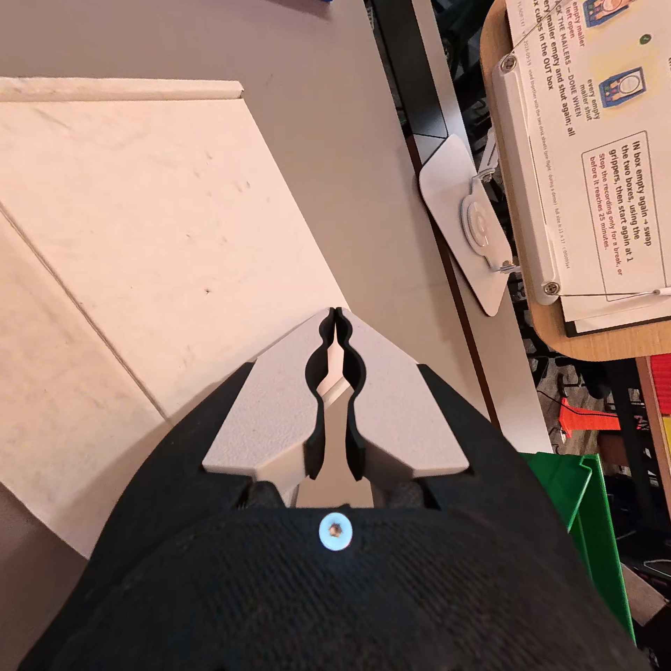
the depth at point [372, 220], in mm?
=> 268 millimetres.
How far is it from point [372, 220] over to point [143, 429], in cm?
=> 24.4 centimetres.
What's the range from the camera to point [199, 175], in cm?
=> 11.8 centimetres.
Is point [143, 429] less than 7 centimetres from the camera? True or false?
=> False.
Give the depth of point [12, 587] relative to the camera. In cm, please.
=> 10.9 centimetres.
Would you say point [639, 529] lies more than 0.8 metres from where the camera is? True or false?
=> True.
